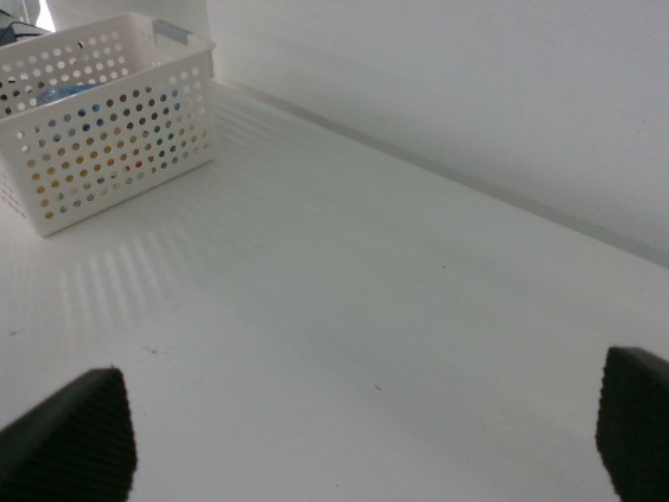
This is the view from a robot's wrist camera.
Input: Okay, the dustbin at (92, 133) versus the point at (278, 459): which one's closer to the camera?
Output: point at (278, 459)
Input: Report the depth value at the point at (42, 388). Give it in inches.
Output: 19.9
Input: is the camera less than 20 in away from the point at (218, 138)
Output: No.
